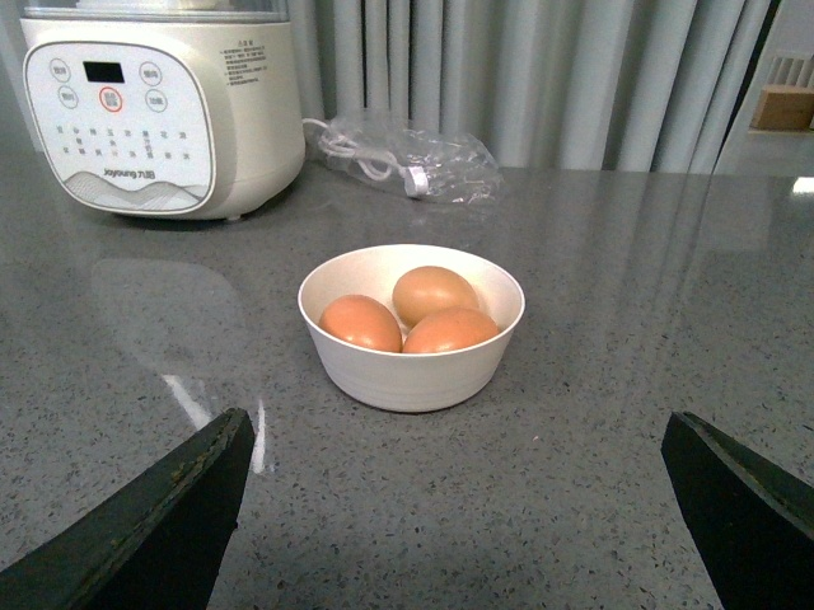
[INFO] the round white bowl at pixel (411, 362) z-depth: 0.222 m
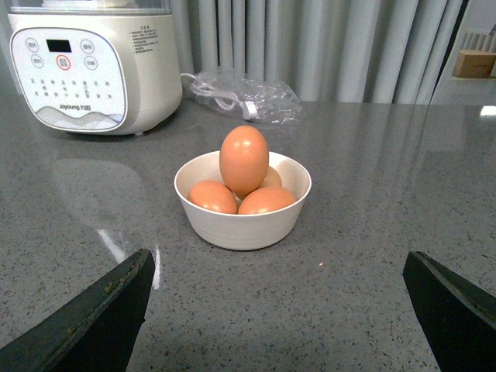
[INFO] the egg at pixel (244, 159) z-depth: 0.253 m
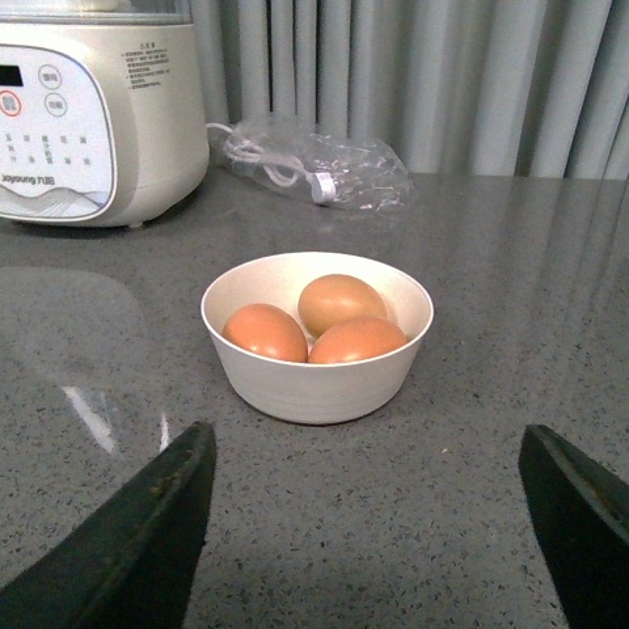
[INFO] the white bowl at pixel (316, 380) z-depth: 0.227 m
